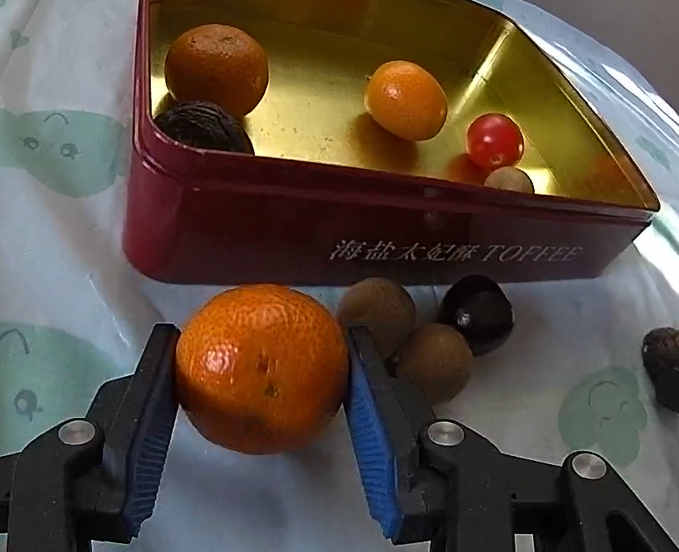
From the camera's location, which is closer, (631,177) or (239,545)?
(239,545)

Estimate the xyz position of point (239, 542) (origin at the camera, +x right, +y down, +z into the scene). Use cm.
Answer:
(-2.2, 6.6, 10.8)

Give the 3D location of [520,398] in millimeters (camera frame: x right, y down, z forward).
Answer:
(67, 45, 170)

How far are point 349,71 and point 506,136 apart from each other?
9.1 cm

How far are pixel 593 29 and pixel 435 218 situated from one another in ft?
2.742

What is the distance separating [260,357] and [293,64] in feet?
0.601

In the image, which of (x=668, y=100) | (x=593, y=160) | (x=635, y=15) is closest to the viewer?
(x=593, y=160)

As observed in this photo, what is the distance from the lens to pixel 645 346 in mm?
214

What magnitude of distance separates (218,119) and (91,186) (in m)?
0.049

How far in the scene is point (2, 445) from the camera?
9.4cm

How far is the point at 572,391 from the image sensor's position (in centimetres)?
18.3

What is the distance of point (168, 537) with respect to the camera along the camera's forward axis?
0.101 metres

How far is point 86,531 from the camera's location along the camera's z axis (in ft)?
0.208

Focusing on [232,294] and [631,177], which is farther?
[631,177]

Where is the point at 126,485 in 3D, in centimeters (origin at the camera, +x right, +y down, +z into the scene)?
(-3.2, 3.5, 6.9)

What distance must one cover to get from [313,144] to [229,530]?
0.497ft

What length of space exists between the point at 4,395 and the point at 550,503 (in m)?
0.121

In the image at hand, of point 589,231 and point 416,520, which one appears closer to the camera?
point 416,520

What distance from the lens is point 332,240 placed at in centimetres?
14.1

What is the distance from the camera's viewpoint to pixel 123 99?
17.4 cm

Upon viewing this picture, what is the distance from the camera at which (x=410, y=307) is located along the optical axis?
148 millimetres

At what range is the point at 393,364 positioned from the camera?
0.145 meters

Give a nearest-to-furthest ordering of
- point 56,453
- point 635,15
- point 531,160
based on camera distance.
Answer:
point 56,453 → point 531,160 → point 635,15
